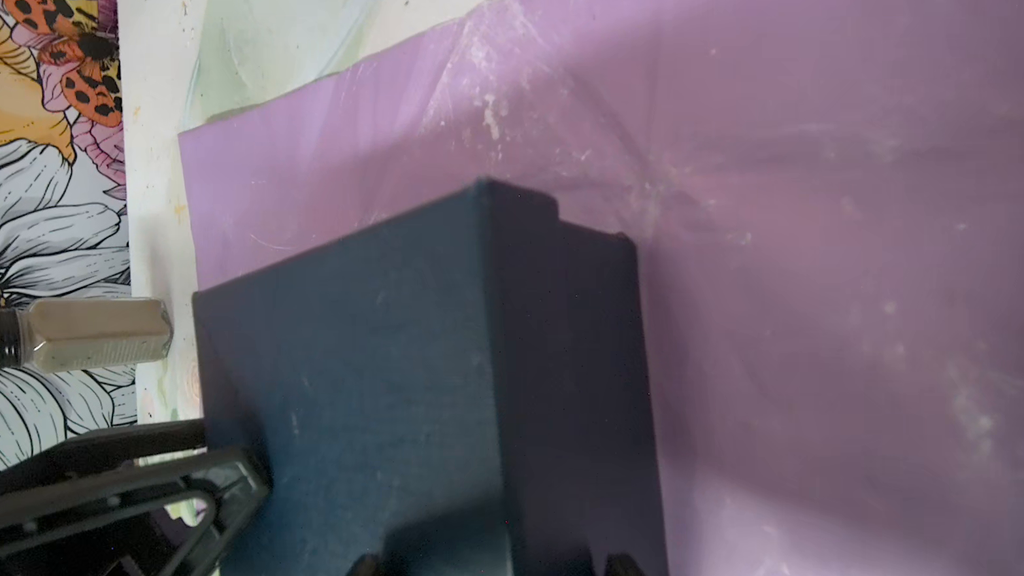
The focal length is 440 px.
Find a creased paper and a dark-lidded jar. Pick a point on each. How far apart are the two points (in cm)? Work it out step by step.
Creased paper: at (862, 252), depth ≈ 9.9 cm
Dark-lidded jar: at (96, 332), depth ≈ 34.9 cm
Difference in the image plane ≈ 40.1 cm
Depth difference = 34.9 − 9.9 = 25.0 cm
Distance = √(difference in the image plane² + depth difference²) = √(40.1² + 25.0²) = 47.3 cm
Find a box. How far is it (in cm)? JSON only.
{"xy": [354, 373], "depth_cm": 9.9}
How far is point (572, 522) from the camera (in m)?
0.09
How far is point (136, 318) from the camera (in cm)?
37.5
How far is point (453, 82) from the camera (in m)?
0.17
